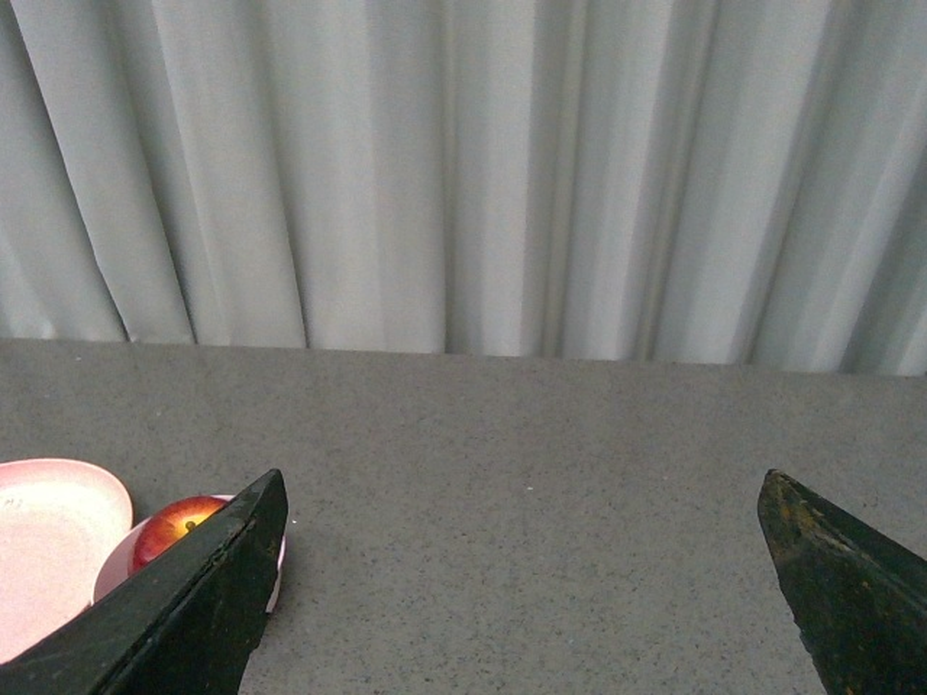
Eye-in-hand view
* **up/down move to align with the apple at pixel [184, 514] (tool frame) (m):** down: 0.217
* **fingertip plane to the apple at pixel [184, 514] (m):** 0.204
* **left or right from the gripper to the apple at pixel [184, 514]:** left
